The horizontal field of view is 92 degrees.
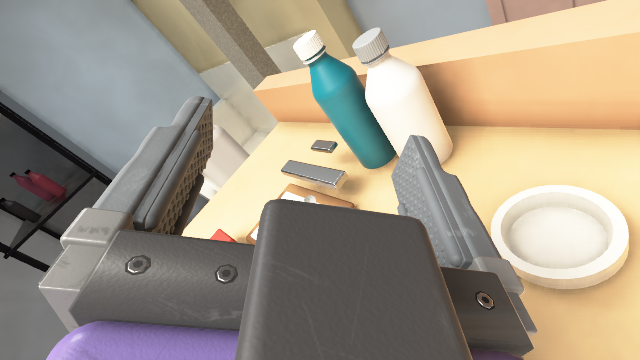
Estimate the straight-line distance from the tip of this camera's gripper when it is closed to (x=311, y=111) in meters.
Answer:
0.44

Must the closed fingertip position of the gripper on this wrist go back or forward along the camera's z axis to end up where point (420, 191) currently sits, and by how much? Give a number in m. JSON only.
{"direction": "back", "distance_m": 0.022}

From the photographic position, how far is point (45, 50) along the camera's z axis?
83.47 inches

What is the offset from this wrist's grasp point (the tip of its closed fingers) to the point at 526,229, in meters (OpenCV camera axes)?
(0.172, 0.060, 0.095)

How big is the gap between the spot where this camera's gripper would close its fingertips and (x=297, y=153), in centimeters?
41.4

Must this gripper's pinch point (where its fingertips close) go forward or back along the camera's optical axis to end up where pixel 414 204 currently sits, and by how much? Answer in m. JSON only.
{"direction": "back", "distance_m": 0.020}

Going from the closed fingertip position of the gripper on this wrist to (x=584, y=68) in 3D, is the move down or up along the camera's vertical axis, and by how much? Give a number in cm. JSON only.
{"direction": "up", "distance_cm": 6.8}

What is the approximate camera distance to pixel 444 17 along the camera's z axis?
109.5 cm

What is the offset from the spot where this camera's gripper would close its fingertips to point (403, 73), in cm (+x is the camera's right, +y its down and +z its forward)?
(8.4, -8.1, 13.7)

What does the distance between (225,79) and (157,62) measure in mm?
636

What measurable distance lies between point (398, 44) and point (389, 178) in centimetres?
111.2

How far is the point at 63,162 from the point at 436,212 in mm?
2885

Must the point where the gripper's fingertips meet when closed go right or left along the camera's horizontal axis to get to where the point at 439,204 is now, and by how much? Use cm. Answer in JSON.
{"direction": "right", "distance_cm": 5.0}

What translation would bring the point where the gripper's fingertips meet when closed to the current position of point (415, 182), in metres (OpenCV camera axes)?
(0.048, 0.021, -0.017)

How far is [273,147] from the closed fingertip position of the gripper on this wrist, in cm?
50.1

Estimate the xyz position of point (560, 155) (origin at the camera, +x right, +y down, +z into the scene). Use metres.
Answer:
(0.216, -0.022, 0.280)

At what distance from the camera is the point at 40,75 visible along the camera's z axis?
2125 mm

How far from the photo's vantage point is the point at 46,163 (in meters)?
2.21

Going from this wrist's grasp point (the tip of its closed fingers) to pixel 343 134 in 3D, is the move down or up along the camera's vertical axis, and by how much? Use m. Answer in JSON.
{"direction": "up", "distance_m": 0.036}

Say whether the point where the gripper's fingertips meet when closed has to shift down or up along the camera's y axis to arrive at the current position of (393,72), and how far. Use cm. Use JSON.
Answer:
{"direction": "up", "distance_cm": 8.2}
